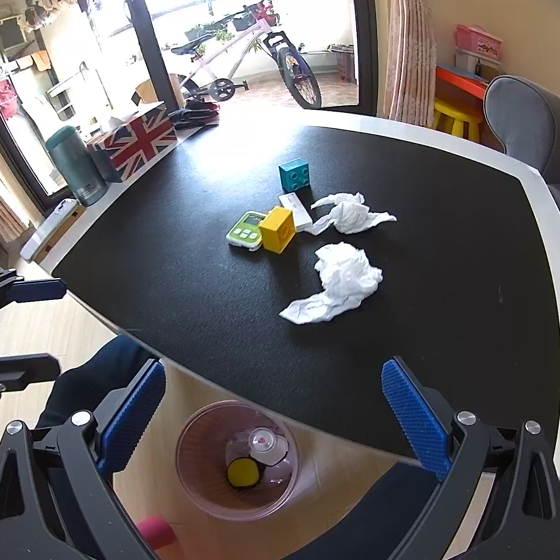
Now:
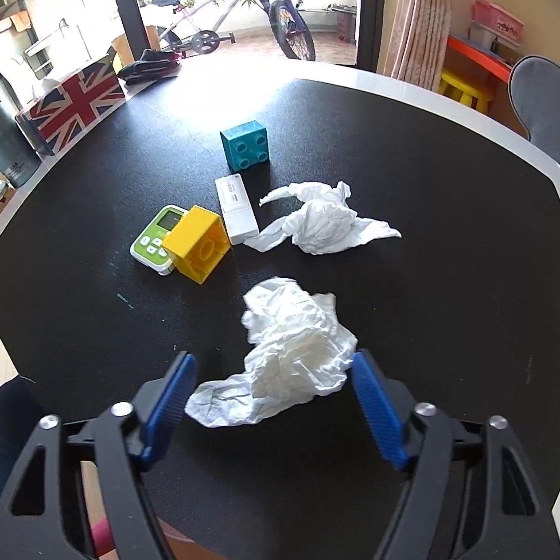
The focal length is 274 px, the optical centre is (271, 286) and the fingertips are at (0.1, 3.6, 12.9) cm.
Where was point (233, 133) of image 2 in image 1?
[288, 167]
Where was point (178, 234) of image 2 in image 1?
[269, 221]
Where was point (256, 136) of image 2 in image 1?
[303, 169]
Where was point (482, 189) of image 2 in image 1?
[456, 191]
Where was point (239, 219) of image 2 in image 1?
[299, 217]
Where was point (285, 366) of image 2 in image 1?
[342, 276]
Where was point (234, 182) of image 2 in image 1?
[292, 197]
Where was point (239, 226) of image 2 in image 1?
[299, 221]
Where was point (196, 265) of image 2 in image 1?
[279, 239]
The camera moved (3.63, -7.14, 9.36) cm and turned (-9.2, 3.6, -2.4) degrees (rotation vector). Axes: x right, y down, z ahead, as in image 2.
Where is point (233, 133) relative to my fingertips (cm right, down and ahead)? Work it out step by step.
Match in image 1: (288, 167)
Lens distortion: too large to triangulate
Estimated depth ≈ 17.7 cm
Right of the camera ≈ -2.8 cm
Down from the camera ≈ -11.3 cm
Offset = (right, down, depth) − fingertips = (-2.8, -11.3, 17.7) − (0.1, 3.6, 12.9) = (-2.9, -14.9, 4.8) cm
If I closed now, would that point be between the fingertips? no
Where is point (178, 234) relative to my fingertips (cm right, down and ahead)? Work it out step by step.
Match in image 1: (269, 221)
Lens distortion: small
Without the rotation = (269, 221) rotated by (9.2, -3.6, 2.4) degrees = (255, 172)
Shift in x = 255 − 178 = 77 px
Pixels from centre = 255 − 271 = -16 px
Depth = (focal length × move right − pixels from centre × move ahead) / shift = (274 × 3.63 − (-16) × 9.36) / 77 = (994.62 − (-149.76)) / 77 = 1144.38 / 77 = 14.9 cm
Right of the camera ≈ -5.3 cm
Down from the camera ≈ -3.0 cm
Offset = (right, down, depth) − fingertips = (-5.3, -3.0, 14.9) − (0.1, 3.6, 12.9) = (-5.4, -6.6, 2.0) cm
If I closed now, would that point be between the fingertips? no
